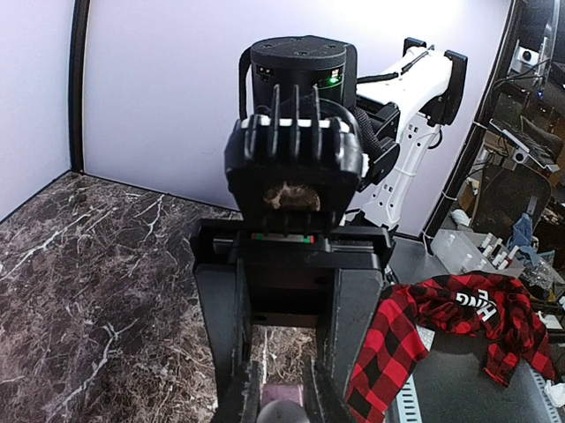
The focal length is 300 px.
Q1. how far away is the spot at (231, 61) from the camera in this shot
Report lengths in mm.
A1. It's about 602 millimetres away.

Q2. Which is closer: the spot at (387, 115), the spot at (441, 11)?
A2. That's the spot at (387, 115).

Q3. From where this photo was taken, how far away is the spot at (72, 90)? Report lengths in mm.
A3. Maybe 630 millimetres.

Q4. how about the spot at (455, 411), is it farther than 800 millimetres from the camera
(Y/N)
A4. N

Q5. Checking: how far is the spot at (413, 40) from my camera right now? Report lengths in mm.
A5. The depth is 346 millimetres.

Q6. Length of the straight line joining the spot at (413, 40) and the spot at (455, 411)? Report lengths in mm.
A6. The distance is about 564 millimetres.

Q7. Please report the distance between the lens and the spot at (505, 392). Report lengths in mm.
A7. Around 377 millimetres.

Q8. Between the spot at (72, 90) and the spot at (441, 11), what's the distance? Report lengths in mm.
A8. Straight line: 913 millimetres.

